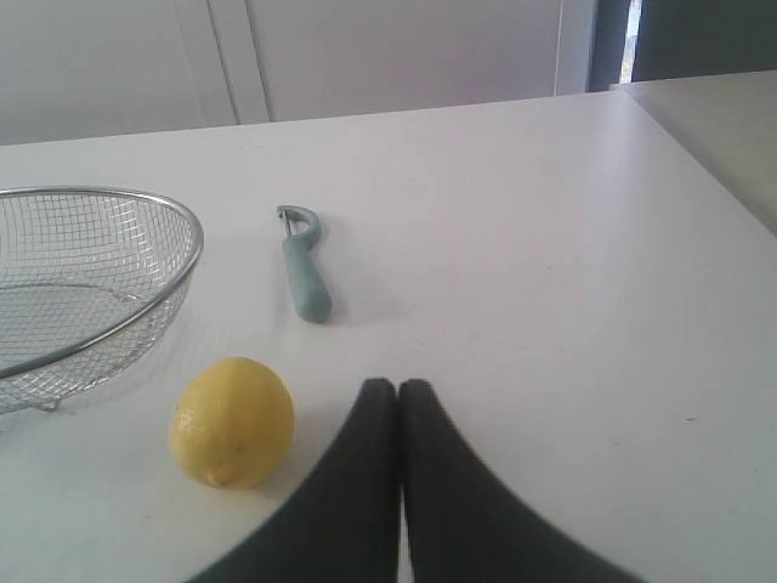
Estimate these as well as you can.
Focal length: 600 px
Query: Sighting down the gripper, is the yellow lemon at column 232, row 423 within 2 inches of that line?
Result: nope
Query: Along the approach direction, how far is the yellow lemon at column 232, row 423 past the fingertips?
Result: approx. 5.2 inches
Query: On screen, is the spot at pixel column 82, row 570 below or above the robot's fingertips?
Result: below
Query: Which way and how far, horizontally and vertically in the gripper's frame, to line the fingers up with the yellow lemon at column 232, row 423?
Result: left by 2.8 inches, down by 3.6 inches
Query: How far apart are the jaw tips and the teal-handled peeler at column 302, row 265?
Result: approx. 12.9 inches
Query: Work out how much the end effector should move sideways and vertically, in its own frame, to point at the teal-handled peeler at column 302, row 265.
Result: left by 2.4 inches, down by 3.2 inches
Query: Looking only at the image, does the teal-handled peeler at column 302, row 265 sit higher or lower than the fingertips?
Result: higher
